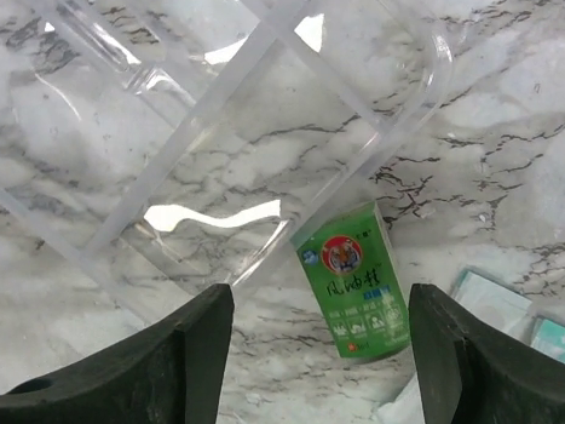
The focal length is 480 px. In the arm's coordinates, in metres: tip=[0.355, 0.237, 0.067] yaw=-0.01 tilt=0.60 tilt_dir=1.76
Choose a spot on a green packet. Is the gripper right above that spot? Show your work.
Green packet: pixel (346, 256)
Spot straight below the gripper: (333, 258)
Gap right in the image ≈ 0.005 m
Gap up in the image ≈ 0.001 m
Image right, in the arm's axes = (cos(yaw), sin(yaw)) = (cos(-0.01), sin(-0.01)) = (1.000, -0.010)
Image up, in the arm's axes = (-sin(yaw), cos(yaw)) = (0.010, 1.000)
Move = gap right * image right + gap up * image up = 0.005 * (1.000, -0.010) + 0.001 * (0.010, 1.000) = (0.005, 0.001) m
New position = tip + move = (0.355, 0.237) + (0.005, 0.001) = (0.360, 0.238) m
Length of the move = sqrt(0.005^2 + 0.001^2) = 0.005 m
Lined up (within 0.02 m)? 0.005 < 0.02, so yes
